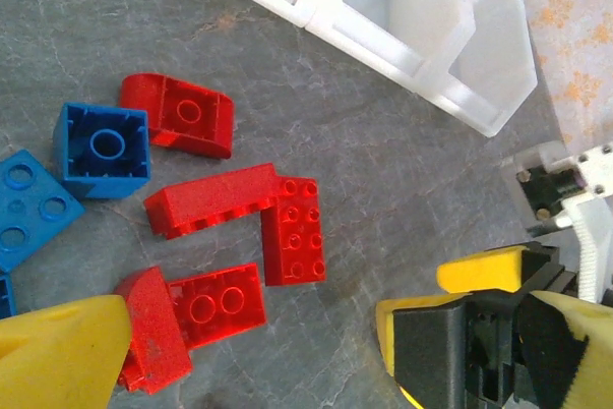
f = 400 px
In a straight line, how far is the red legos at pixel (292, 227) from the fingertips? Tell me briefly.
Answer:
The red legos at pixel (292, 227) is located 144 mm from the end effector's fingertips.
